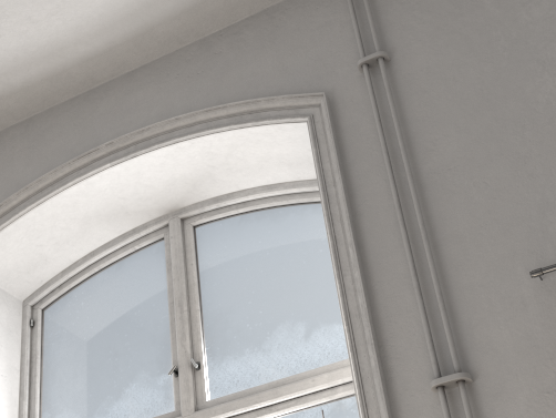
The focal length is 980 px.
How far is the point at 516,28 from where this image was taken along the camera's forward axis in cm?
370

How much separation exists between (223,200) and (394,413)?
165cm

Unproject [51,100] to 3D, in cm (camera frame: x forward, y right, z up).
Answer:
(469, -110, 53)

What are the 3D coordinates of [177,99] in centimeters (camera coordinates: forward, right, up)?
(434, -45, 49)

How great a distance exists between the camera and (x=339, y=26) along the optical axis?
411cm

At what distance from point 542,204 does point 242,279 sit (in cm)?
150

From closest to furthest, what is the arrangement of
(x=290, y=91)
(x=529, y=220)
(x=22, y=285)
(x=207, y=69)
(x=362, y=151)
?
1. (x=529, y=220)
2. (x=362, y=151)
3. (x=290, y=91)
4. (x=207, y=69)
5. (x=22, y=285)

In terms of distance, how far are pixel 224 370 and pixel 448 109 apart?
1448 millimetres

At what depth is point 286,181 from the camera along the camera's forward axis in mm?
4439

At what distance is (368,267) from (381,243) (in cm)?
10

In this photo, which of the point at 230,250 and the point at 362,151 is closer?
the point at 362,151

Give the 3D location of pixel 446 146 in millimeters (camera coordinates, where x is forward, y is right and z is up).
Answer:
(3593, 604, 225)

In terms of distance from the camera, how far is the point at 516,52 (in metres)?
3.65

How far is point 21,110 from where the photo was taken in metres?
4.72

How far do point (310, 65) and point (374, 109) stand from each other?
0.44 m

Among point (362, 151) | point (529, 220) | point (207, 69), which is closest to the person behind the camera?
point (529, 220)

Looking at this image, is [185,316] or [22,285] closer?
[185,316]

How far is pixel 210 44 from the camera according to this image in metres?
4.42

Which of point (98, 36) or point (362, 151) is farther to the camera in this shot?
point (98, 36)

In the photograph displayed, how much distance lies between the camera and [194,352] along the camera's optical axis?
4.27m

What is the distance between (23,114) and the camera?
15.6 ft

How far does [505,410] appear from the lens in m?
3.06

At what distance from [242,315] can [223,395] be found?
357mm
